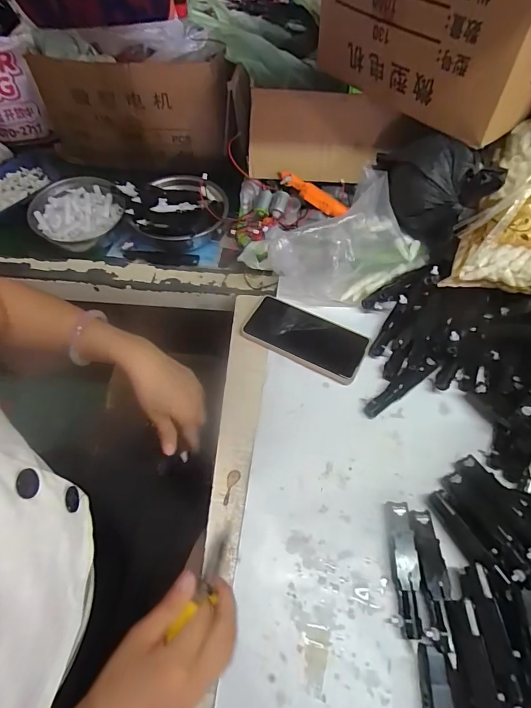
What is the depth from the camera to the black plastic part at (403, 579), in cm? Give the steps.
Edges: (397, 503), (414, 639)
Real span parallel to the image plane ≈ 13.8 cm
Apparent span = √((414 − 397)² + (639 − 503)²) = 137 px
Focal length ≈ 390 px
Distance from the camera = focal length × real span ÷ apparent span = 390 × 13.8 ÷ 137 = 39.3 cm
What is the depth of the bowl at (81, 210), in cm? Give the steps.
Edges: (26, 213), (124, 213)
Real span parallel to the image plane ≈ 15.7 cm
Apparent span = 124 − 26 = 98 px
Distance from the camera = focal length × real span ÷ apparent span = 390 × 15.7 ÷ 98 = 62.5 cm
